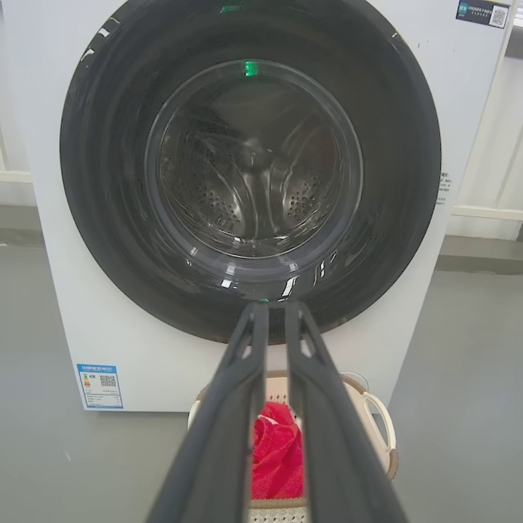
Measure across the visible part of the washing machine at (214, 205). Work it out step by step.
Real size: about 59.3 cm
Endpoints: (38, 205), (450, 205)
Size in pixels = 450 - 38 = 412 px
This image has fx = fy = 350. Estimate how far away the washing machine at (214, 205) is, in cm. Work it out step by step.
Depth = focal length * real size / size in pixels = 350 * 59.3 / 412 = 50.4 cm
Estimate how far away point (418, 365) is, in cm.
91.7
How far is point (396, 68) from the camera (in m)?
0.395
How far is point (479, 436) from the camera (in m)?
0.721
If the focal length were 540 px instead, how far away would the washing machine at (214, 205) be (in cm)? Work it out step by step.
Depth = focal length * real size / size in pixels = 540 * 59.3 / 412 = 77.7 cm
